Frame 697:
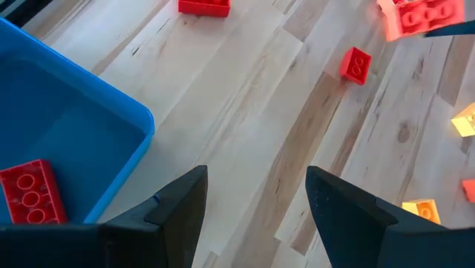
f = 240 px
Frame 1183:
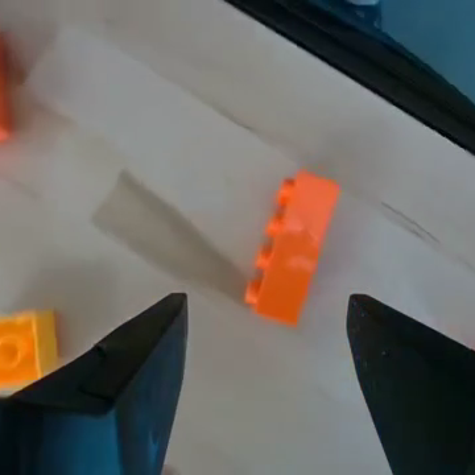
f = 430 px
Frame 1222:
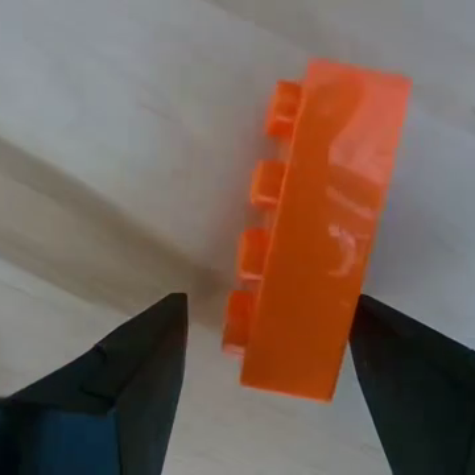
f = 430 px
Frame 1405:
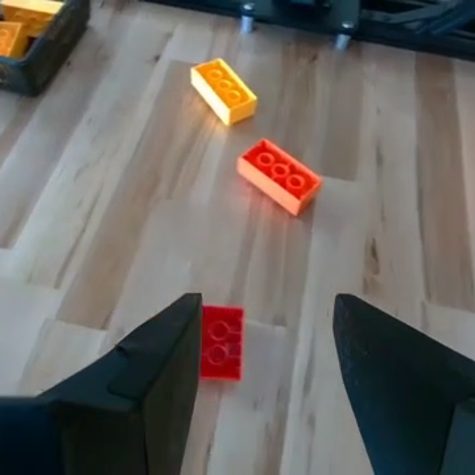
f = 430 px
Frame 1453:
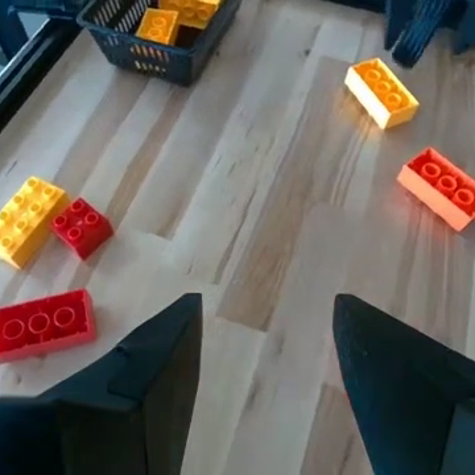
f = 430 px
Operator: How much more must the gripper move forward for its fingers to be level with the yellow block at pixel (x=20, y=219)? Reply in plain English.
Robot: Something like 8 inches.
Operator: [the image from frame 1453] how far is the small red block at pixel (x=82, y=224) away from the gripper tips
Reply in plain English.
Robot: I estimate 10 inches.
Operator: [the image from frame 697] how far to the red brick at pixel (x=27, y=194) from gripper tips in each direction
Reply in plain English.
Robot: It needs 8 inches to the left, 3 inches down and 3 inches forward.
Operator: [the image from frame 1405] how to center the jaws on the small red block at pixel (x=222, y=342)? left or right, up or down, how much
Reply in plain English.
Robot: Roughly 1 inch to the left and 4 inches down.
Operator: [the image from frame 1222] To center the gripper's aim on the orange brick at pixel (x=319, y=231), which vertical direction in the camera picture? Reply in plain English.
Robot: Up, in its own frame.
